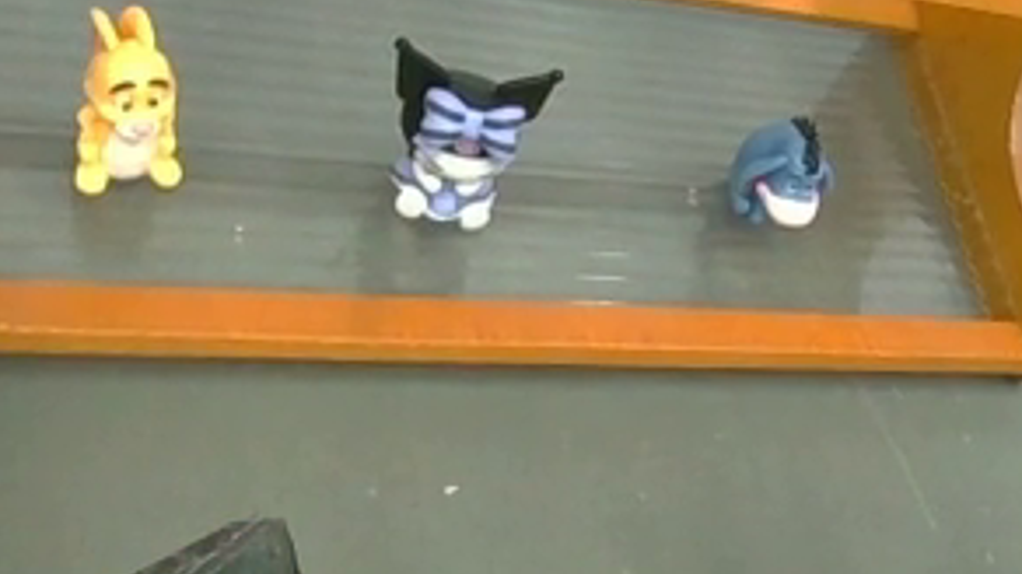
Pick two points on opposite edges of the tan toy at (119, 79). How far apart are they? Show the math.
Real size ≈ 4.5 cm
Edge pixels: (115, 23), (128, 180)
Size in the image = √((128 − 115)² + (180 − 23)²) = 158 px
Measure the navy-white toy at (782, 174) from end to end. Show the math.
Real size ≈ 3.5 cm
Edge pixels: (782, 124), (782, 225)
Size in the image = 225 − 124 = 101 px
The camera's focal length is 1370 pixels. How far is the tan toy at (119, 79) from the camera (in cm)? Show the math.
Depth = focal length × real size ÷ size in the image = 1370 × 4.5 ÷ 158 = 39.0 cm
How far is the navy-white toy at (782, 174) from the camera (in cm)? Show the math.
Depth = focal length × real size ÷ size in the image = 1370 × 3.5 ÷ 101 = 47.5 cm
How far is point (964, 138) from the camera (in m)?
0.56
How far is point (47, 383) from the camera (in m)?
0.38
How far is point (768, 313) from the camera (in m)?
0.47
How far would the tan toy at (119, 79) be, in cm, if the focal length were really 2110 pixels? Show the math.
Depth = focal length × real size ÷ size in the image = 2110 × 4.5 ÷ 158 = 60.1 cm
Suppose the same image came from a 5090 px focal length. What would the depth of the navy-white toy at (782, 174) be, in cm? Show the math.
Depth = focal length × real size ÷ size in the image = 5090 × 3.5 ÷ 101 = 176.4 cm
